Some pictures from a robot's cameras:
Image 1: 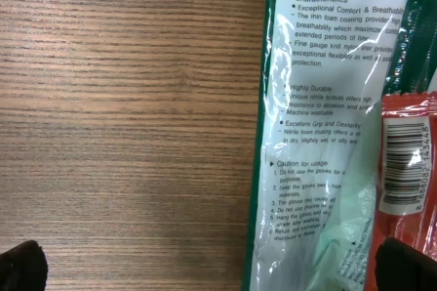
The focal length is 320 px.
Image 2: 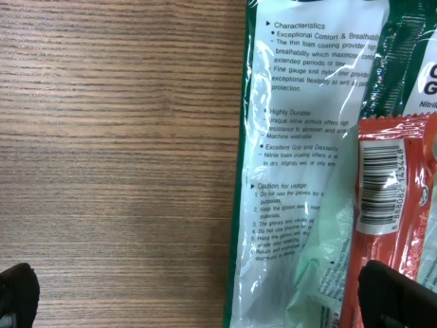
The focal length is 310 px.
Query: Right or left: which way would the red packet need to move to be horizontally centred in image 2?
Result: Left
